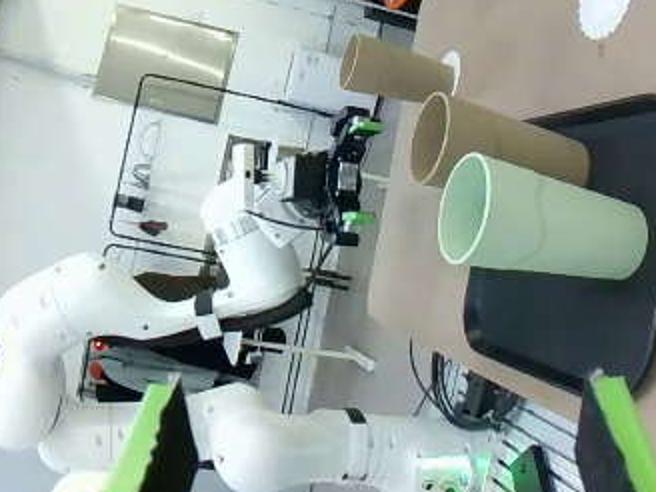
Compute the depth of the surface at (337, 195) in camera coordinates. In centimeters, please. 77.6 cm.
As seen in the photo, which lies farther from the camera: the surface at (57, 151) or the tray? The surface at (57, 151).
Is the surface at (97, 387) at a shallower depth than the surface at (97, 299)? No.
